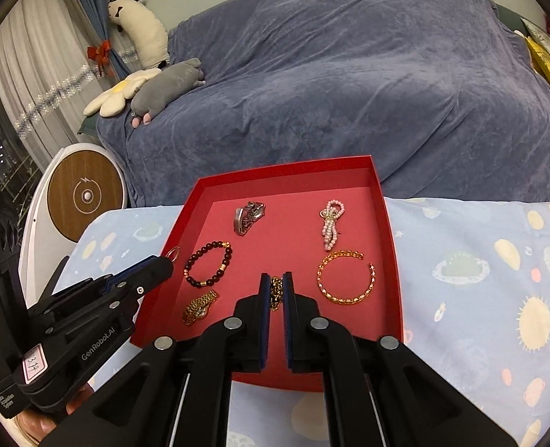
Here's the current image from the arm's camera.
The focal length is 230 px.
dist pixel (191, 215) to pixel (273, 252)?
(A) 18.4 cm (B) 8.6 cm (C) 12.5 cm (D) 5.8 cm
C
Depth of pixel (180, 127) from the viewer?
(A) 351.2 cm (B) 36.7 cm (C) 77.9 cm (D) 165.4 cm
C
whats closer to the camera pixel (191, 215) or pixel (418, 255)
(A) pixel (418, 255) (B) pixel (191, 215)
A
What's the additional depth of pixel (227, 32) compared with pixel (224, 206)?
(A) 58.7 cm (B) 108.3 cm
A
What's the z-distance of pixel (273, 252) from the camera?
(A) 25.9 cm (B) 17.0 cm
A
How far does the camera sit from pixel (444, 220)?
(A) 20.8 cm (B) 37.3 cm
A
